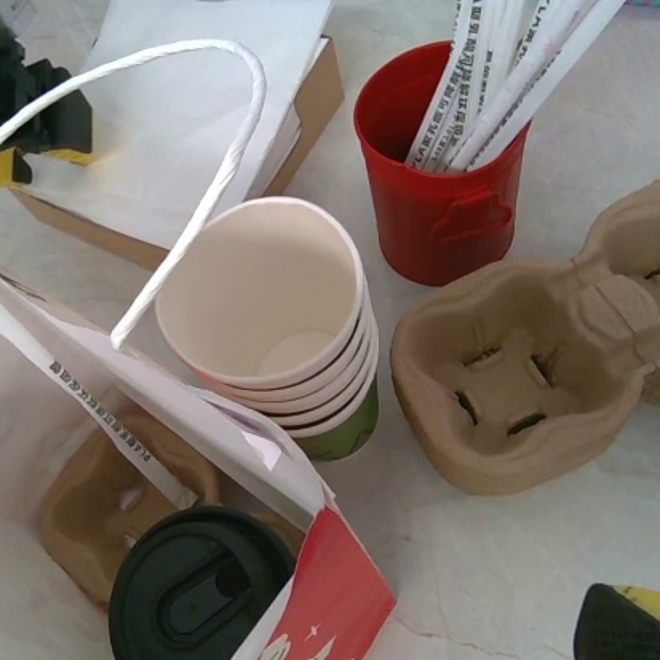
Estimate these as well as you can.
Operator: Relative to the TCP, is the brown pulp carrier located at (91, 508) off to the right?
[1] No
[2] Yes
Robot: 1
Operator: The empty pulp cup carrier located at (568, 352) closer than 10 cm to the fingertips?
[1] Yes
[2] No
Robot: 2
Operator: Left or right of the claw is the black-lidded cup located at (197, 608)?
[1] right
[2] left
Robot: 2
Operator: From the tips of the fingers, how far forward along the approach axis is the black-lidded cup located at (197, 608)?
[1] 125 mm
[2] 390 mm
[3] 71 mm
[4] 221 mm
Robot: 1
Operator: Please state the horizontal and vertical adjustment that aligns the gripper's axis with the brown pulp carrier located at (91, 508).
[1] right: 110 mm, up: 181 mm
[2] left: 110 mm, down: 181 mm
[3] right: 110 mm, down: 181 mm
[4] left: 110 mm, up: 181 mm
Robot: 2
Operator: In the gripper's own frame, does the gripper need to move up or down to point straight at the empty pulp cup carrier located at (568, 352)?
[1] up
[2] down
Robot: 2
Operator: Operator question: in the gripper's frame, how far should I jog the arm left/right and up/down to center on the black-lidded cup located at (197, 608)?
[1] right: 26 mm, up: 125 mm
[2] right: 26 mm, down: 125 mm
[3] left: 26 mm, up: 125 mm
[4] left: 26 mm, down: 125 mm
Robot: 4
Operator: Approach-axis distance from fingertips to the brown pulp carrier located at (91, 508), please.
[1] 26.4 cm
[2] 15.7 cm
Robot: 1
